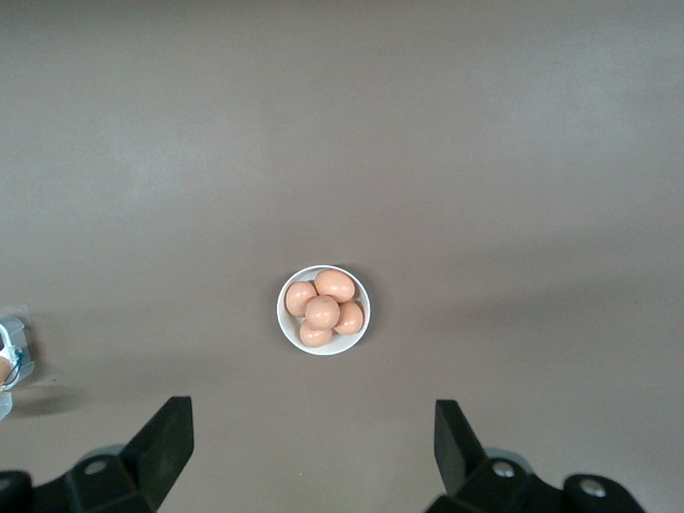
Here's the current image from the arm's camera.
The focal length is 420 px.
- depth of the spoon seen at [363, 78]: not in view
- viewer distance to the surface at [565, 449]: 603 millimetres
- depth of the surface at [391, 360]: 585 millimetres
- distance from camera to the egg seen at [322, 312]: 504 millimetres
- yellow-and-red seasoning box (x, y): not in the image
